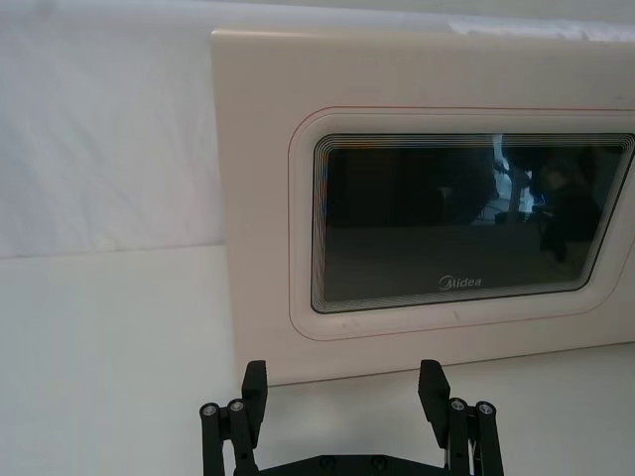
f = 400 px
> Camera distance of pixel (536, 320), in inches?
12.0 in
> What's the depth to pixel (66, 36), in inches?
16.1 in
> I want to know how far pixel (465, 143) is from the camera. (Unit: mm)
234 mm
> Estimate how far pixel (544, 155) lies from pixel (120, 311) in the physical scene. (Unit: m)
0.398 m
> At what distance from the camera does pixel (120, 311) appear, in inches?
15.7 in
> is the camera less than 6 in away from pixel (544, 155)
no
